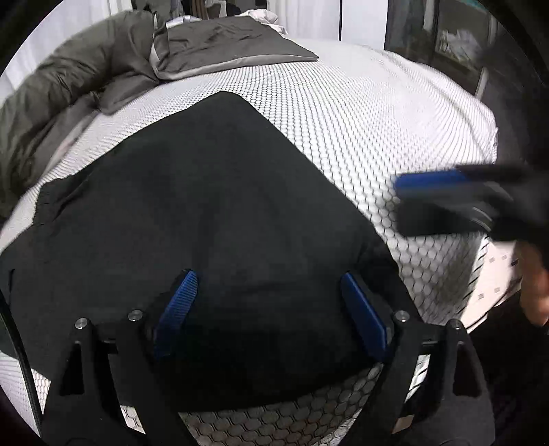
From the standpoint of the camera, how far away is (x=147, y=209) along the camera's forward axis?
155mm

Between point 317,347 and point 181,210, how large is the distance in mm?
133

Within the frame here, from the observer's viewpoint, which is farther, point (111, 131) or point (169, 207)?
point (111, 131)

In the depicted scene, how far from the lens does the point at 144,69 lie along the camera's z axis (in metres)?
0.438

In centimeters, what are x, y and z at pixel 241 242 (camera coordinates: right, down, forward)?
(-1.8, 1.2, 13.4)

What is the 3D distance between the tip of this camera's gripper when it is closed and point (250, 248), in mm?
22

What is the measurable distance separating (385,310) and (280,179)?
123 mm

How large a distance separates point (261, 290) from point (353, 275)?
5.1 cm

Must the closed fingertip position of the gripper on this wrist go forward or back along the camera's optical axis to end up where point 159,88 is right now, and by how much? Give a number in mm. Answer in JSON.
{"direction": "forward", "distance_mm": 336}

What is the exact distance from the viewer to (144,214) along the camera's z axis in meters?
0.152

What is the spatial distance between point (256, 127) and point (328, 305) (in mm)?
189

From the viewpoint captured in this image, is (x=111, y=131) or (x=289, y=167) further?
(x=111, y=131)

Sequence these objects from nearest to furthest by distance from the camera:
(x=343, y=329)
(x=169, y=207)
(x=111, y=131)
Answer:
(x=343, y=329) < (x=169, y=207) < (x=111, y=131)

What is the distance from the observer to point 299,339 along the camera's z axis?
9.6cm

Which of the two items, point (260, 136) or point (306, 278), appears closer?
point (306, 278)

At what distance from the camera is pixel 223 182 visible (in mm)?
166

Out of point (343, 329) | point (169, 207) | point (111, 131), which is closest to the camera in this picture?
point (343, 329)

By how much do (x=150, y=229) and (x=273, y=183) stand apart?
0.103 meters

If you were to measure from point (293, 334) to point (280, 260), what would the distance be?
0.045 m

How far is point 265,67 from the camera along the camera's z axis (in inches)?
17.33

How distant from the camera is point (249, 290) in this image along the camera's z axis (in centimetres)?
11.5

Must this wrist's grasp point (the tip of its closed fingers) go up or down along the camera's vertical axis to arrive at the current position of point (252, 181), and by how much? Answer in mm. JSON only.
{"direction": "up", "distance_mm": 68}

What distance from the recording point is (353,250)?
0.125 meters

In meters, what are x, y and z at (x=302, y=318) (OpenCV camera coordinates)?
(0.017, 0.051, 0.103)

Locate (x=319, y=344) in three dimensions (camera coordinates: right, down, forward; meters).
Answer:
(0.026, 0.062, 0.093)

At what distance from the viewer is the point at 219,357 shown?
91mm

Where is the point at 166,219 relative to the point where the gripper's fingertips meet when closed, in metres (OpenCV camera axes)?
(-0.079, -0.038, 0.019)
